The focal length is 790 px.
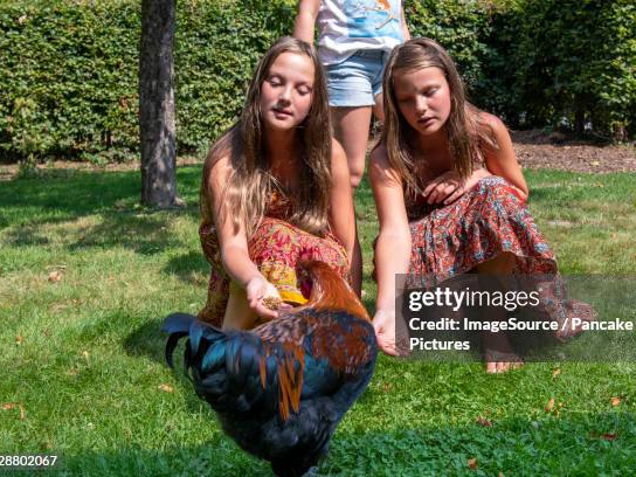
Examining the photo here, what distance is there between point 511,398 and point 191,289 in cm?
223

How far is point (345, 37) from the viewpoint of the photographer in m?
4.06

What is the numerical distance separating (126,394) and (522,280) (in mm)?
1788

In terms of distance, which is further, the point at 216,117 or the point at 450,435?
the point at 216,117

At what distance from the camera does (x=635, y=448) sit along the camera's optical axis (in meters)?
2.68

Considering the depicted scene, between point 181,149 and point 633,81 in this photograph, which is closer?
point 633,81

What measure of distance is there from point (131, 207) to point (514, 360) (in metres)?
4.97

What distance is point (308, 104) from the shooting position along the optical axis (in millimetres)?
3038

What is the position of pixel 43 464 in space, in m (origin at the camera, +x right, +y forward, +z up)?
(-0.95, 2.75, -0.79)

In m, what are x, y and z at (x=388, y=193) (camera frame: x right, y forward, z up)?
(0.31, 3.40, 0.20)

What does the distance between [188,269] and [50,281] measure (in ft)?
2.86

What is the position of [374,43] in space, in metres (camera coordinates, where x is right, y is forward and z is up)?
(0.29, 4.06, 1.01)

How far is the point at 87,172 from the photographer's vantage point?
35.4 feet

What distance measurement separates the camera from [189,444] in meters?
2.88

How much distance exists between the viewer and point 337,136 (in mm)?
4210

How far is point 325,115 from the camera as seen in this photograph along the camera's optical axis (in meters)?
3.10

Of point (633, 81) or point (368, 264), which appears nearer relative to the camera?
point (368, 264)

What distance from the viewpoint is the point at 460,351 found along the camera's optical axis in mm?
3716

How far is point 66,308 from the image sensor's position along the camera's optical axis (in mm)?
4512

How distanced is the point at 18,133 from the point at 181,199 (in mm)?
4575

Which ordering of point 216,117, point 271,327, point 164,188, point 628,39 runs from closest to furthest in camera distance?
1. point 271,327
2. point 164,188
3. point 628,39
4. point 216,117

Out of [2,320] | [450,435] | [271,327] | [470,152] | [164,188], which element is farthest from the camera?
[164,188]

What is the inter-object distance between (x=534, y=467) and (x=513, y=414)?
0.46 metres
